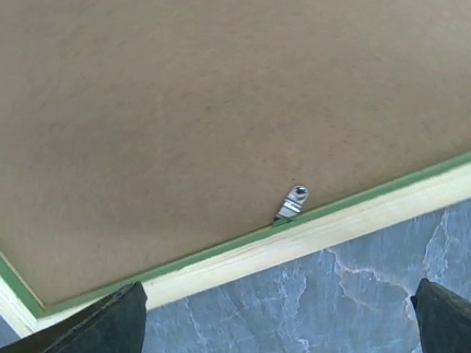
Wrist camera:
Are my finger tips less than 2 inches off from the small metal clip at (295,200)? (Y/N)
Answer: N.
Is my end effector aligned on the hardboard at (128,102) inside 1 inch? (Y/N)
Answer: N.
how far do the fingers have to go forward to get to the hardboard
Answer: 3 inches.
